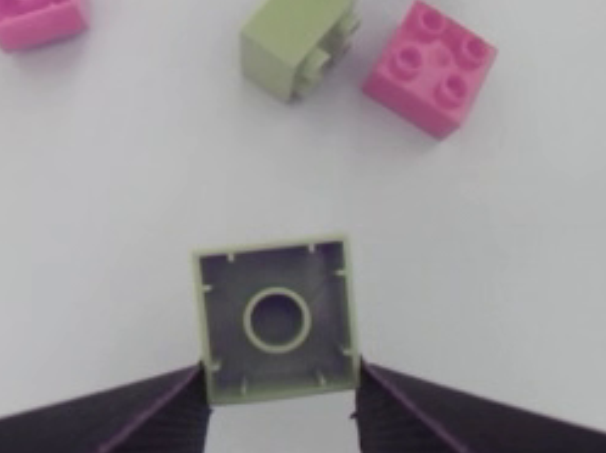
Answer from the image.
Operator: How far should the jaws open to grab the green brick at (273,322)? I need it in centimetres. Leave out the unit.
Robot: 2.9
